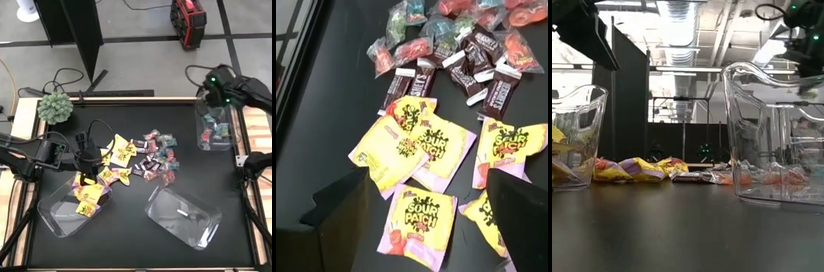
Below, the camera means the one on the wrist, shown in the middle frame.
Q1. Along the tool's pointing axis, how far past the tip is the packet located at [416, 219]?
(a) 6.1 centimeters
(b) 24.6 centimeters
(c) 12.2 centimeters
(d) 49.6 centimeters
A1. (c) 12.2 centimeters

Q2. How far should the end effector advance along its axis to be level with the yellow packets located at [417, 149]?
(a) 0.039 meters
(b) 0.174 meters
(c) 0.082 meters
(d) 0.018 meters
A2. (b) 0.174 meters

